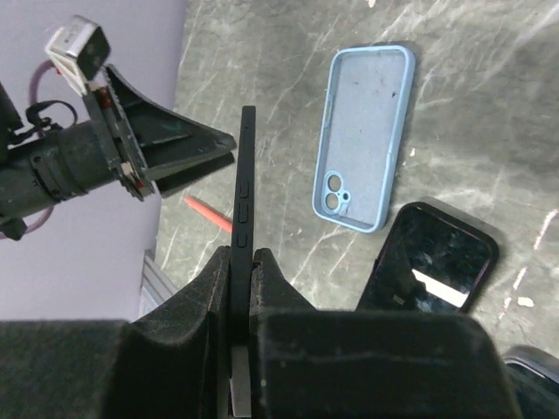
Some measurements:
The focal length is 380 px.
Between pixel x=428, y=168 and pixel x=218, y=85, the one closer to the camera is pixel x=428, y=168.
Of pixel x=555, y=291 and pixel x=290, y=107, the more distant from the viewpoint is pixel x=290, y=107.
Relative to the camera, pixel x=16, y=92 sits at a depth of 462 mm.
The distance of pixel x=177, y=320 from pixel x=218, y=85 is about 457 mm.
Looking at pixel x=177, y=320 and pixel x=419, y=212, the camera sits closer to pixel x=177, y=320.
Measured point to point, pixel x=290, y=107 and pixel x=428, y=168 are 164 mm apart.
